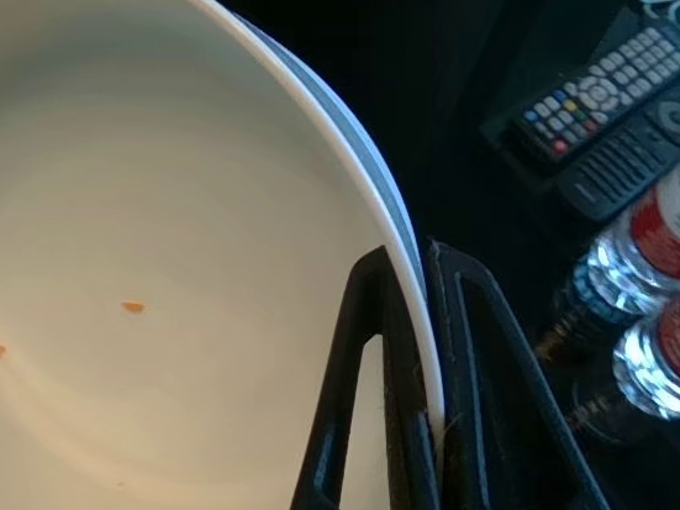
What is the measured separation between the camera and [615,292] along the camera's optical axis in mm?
514

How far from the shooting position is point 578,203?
0.557m

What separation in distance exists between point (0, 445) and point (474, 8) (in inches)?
22.70

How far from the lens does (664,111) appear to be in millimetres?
611

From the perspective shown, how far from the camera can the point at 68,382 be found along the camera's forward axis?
0.160 meters

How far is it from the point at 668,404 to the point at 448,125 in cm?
24.9

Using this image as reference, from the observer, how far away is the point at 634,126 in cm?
59.8

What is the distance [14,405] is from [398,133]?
1.464 ft

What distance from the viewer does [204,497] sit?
15.7 centimetres

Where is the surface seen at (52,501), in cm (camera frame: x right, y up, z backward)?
(-5.6, -4.8, -15.4)

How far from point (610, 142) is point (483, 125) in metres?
0.093

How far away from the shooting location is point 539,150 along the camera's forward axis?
22.72 inches

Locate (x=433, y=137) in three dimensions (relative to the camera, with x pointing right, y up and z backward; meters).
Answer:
(0.069, 0.084, -0.583)

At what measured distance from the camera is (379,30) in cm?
62.5

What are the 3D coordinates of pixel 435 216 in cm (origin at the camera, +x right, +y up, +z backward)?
(6.6, 2.5, -54.9)

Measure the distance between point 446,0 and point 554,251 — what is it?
0.762 ft

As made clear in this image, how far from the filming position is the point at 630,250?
49.3 centimetres
